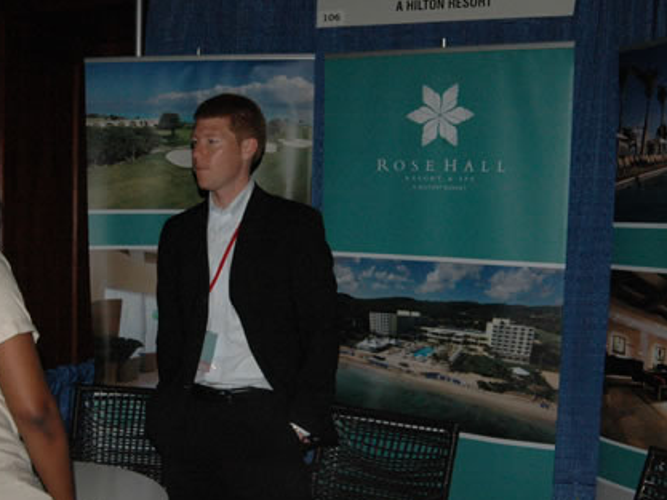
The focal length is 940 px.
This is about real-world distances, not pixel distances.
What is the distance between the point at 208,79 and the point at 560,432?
1926mm

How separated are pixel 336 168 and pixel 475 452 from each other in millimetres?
1218

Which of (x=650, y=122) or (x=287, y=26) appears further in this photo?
(x=287, y=26)

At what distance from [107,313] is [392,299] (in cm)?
120

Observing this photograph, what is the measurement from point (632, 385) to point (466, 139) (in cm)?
106

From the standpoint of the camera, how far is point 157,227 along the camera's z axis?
3.87 meters

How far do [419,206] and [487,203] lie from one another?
25 cm

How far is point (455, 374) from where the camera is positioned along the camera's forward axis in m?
3.54

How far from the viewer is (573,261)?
3.48m

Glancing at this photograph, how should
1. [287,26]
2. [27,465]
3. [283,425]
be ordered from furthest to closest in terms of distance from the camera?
1. [287,26]
2. [283,425]
3. [27,465]

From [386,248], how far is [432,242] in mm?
185

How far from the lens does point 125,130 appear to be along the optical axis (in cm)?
388

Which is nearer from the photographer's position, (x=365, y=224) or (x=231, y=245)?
(x=231, y=245)

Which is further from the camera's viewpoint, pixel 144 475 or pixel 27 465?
pixel 144 475

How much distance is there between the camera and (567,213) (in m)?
3.45

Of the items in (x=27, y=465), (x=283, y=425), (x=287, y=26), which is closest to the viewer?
(x=27, y=465)

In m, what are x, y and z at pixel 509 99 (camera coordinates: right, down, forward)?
(0.63, -0.54, 3.51)

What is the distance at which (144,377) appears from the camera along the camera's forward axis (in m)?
3.85

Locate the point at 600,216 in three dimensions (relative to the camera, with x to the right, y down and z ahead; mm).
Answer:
(952, -117, 3473)

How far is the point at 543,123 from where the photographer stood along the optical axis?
11.4 feet

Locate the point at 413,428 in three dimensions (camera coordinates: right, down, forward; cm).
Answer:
(23, 53, 277)

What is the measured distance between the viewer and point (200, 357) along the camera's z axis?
9.35ft

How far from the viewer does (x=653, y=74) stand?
3.27m
